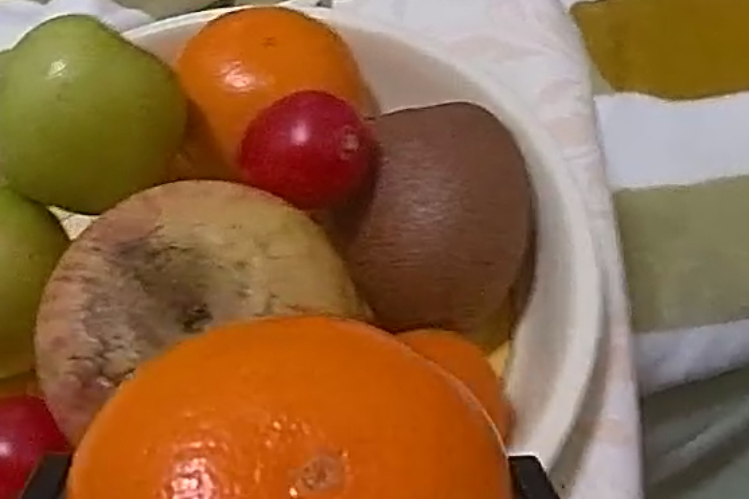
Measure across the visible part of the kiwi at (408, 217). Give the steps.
True span ~ 5.0 cm
Opposite edges: (332, 217), (533, 217)
Apparent span = 533 - 332 = 201 px
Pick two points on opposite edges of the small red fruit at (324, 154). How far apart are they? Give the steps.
True span ~ 3.1 cm
Opposite edges: (253, 121), (369, 175)
Apparent span = sqrt((369 - 253)**2 + (175 - 121)**2) = 128 px
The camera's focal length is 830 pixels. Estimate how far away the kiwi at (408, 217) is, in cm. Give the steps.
Distance from the camera = focal length * true span / apparent span = 830 * 5.0 / 201 = 20.6 cm
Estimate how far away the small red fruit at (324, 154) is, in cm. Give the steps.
Distance from the camera = focal length * true span / apparent span = 830 * 3.1 / 128 = 20.1 cm
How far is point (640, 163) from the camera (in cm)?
39.4
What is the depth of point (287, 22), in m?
0.230
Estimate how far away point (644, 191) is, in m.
0.390
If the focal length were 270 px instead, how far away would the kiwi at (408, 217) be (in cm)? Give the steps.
Distance from the camera = focal length * true span / apparent span = 270 * 5.0 / 201 = 6.7 cm
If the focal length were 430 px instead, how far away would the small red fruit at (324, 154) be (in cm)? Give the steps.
Distance from the camera = focal length * true span / apparent span = 430 * 3.1 / 128 = 10.4 cm
